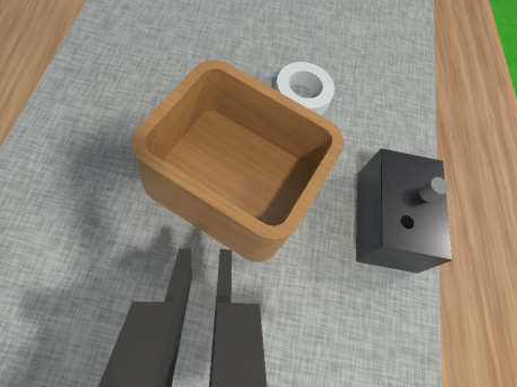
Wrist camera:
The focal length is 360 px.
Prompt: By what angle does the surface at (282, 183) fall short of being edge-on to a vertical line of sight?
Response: Approx. 90°

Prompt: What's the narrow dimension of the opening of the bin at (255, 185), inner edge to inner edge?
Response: Approx. 8.9 cm

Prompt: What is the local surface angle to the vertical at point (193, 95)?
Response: Approx. 0°

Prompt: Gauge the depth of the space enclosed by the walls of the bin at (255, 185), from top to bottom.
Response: Approx. 5.2 cm

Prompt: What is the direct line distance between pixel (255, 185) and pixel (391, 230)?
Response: Approx. 10.8 cm

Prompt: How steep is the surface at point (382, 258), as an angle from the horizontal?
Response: Approx. 90°

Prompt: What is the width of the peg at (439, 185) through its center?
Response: Approx. 1.3 cm

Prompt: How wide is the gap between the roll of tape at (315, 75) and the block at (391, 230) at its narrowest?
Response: Approx. 6.5 cm

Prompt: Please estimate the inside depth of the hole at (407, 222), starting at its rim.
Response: Approx. 0.7 cm

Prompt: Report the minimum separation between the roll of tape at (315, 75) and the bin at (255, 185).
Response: Approx. 3.2 cm

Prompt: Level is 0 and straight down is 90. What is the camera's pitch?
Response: Approx. 64°

